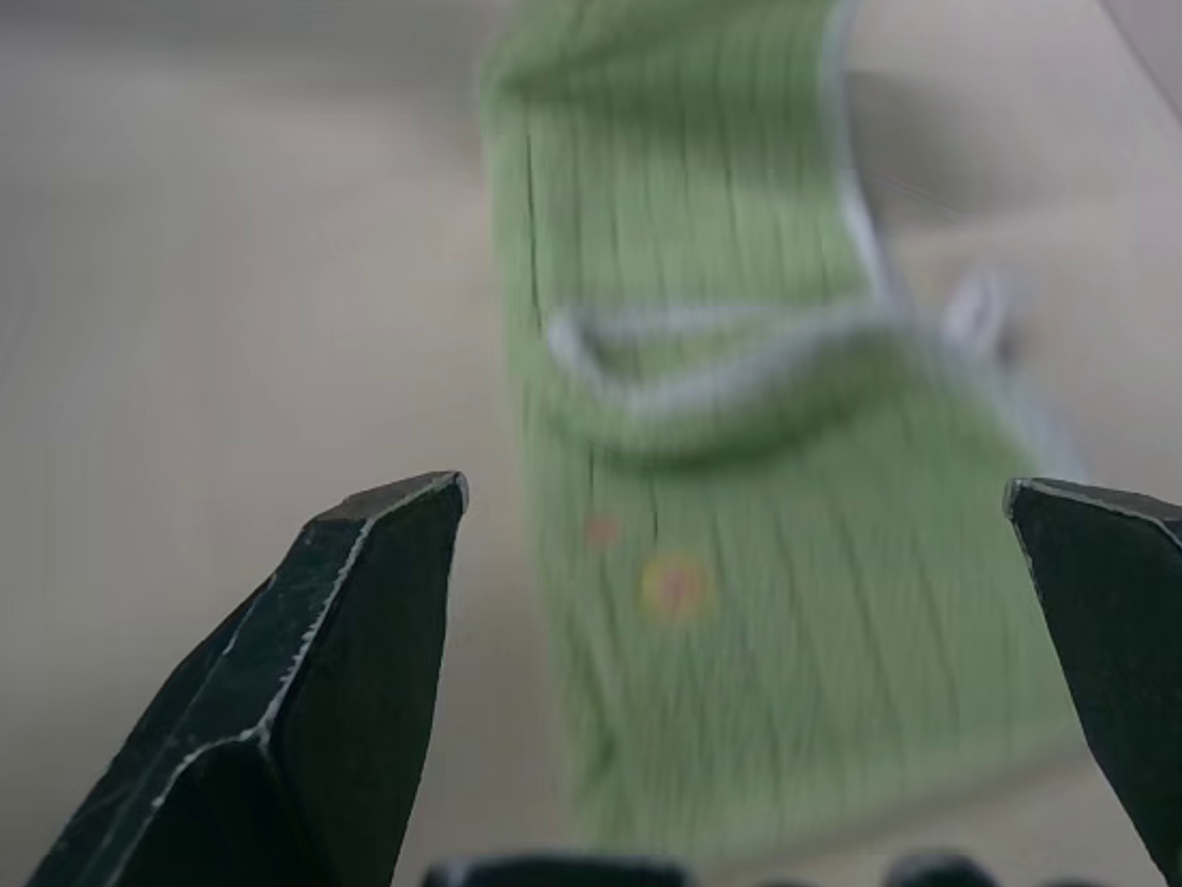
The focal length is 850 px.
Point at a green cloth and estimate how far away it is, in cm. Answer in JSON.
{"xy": [801, 635], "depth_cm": 19.6}
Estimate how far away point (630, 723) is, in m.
0.183
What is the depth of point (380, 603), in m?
0.075
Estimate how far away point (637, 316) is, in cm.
22.3
